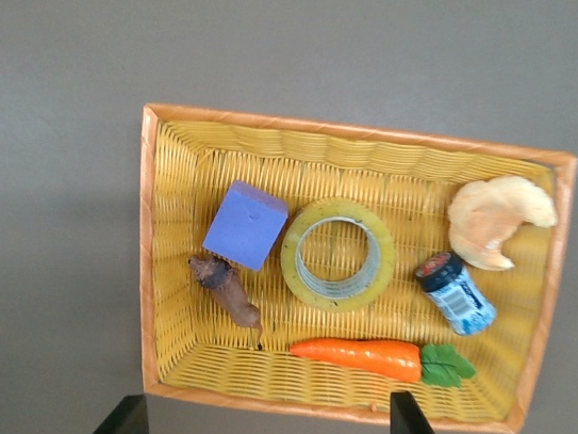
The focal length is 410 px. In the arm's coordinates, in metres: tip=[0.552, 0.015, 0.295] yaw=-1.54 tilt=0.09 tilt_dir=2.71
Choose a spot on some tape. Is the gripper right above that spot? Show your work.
Tape: at (337, 255)
Going straight down, the gripper lands at: (293, 262)
Offset right in the picture ≈ 0.047 m
Offset up in the picture ≈ -0.004 m
Picture right, in the arm's axes = (cos(yaw), sin(yaw)) = (cos(-1.54), sin(-1.54)) = (0.031, -1.000)
Picture up, in the arm's axes = (-sin(yaw), cos(yaw)) = (1.000, 0.031)
Move = offset right · picture right + offset up · picture up = 0.047 · (0.031, -1.000) + (-0.004) · (1.000, 0.031) = (-0.003, -0.047) m
New position = tip + move = (0.552, 0.015) + (-0.003, -0.047) = (0.549, -0.032) m
Distance to move = √((-0.003)² + (-0.047)²) = 0.047 m
Lined up (within 0.02 m)? 0.047 ≥ 0.02, so no
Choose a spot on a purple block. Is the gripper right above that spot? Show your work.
Purple block: at (247, 225)
Going straight down, the gripper lands at: (293, 262)
Offset right in the picture ≈ -0.041 m
Offset up in the picture ≈ 0.038 m
Picture right, in the arm's axes = (cos(yaw), sin(yaw)) = (cos(-1.54), sin(-1.54)) = (0.031, -1.000)
Picture up, in the arm's axes = (-sin(yaw), cos(yaw)) = (1.000, 0.031)
Move = offset right · picture right + offset up · picture up = -0.041 · (0.031, -1.000) + 0.038 · (1.000, 0.031) = (0.037, 0.042) m
New position = tip + move = (0.552, 0.015) + (0.037, 0.042) = (0.589, 0.057) m
Distance to move = √(0.037² + 0.042²) = 0.056 m
Lined up (within 0.02 m)? 0.056 ≥ 0.02, so no
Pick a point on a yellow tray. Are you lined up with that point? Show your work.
Yellow tray: at (174, 344)
Going straight down, the gripper lands at: (293, 262)
Offset right in the picture ≈ -0.128 m
Offset up in the picture ≈ -0.092 m
Picture right, in the arm's axes = (cos(yaw), sin(yaw)) = (cos(-1.54), sin(-1.54)) = (0.031, -1.000)
Picture up, in the arm's axes = (-sin(yaw), cos(yaw)) = (1.000, 0.031)
Move = offset right · picture right + offset up · picture up = -0.128 · (0.031, -1.000) + (-0.092) · (1.000, 0.031) = (-0.096, 0.125) m
New position = tip + move = (0.552, 0.015) + (-0.096, 0.125) = (0.456, 0.140) m
Distance to move = √((-0.096)² + 0.125²) = 0.158 m
Lined up (within 0.02 m)? 0.158 ≥ 0.02, so no
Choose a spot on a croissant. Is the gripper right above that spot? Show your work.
Croissant: at (497, 219)
Going straight down, the gripper lands at: (293, 262)
Offset right in the picture ≈ 0.192 m
Offset up in the picture ≈ 0.041 m
Picture right, in the arm's axes = (cos(yaw), sin(yaw)) = (cos(-1.54), sin(-1.54)) = (0.031, -1.000)
Picture up, in the arm's axes = (-sin(yaw), cos(yaw)) = (1.000, 0.031)
Move = offset right · picture right + offset up · picture up = 0.192 · (0.031, -1.000) + 0.041 · (1.000, 0.031) = (0.047, -0.191) m
New position = tip + move = (0.552, 0.015) + (0.047, -0.191) = (0.599, -0.176) m
Distance to move = √(0.047² + (-0.191)²) = 0.197 m
Lined up (within 0.02 m)? 0.197 ≥ 0.02, so no
